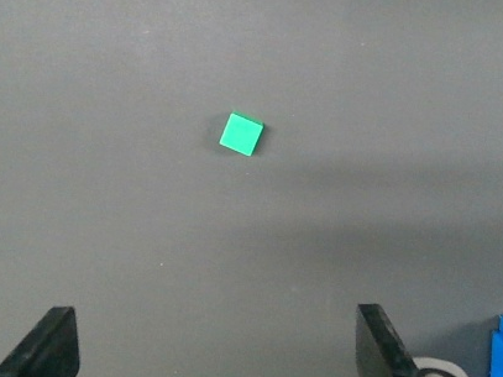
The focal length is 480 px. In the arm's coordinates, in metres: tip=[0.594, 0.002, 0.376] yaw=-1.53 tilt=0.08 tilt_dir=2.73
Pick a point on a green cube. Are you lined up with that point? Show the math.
Green cube: at (242, 131)
Where the gripper would land: (252, 155)
Offset right in the picture: about -0.009 m
Offset up in the picture: about 0.029 m
Picture right, in the arm's axes = (cos(yaw), sin(yaw)) = (cos(-1.53), sin(-1.53)) = (0.041, -0.999)
Picture up, in the arm's axes = (-sin(yaw), cos(yaw)) = (0.999, 0.041)
Move = offset right * picture right + offset up * picture up = -0.009 * (0.041, -0.999) + 0.029 * (0.999, 0.041) = (0.029, 0.010) m
Target = tip + move = (0.594, 0.002) + (0.029, 0.010) = (0.623, 0.012) m
Distance to move = sqrt(0.029^2 + 0.010^2) = 0.031 m
Lined up (within 0.02 m)? 0.031 >= 0.02, so no
